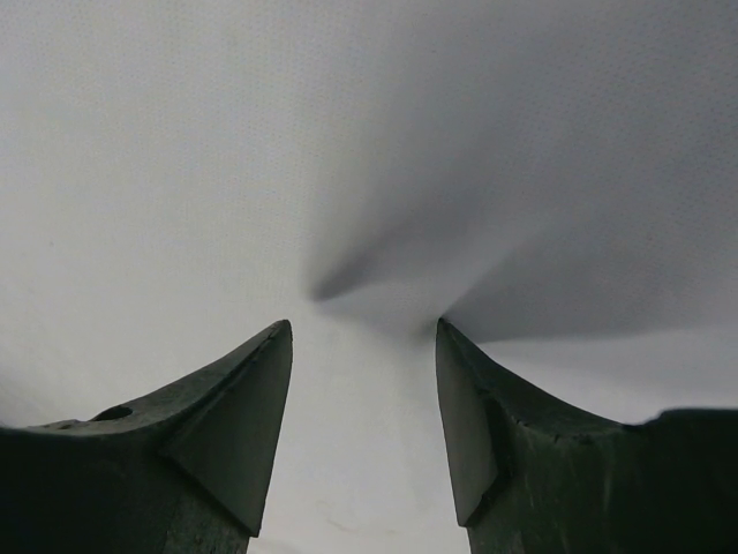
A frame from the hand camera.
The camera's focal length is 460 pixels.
From the look of it, the point at (213, 133) is 12.8 centimetres from the camera.
The point at (182, 328) is at a depth of 19.4 centimetres.
The distance separating the point at (213, 133) and the point at (182, 328) is roughly 9.9 centimetres.
Between the point at (200, 225) and the point at (349, 50), the more distant from the lens is the point at (200, 225).
In this image, the depth of the point at (88, 65) is roughly 12.5 centimetres.
Along the camera's viewing axis, the point at (196, 72) is 11.7 centimetres out.
The point at (570, 43) sits 9.0 centimetres from the camera.
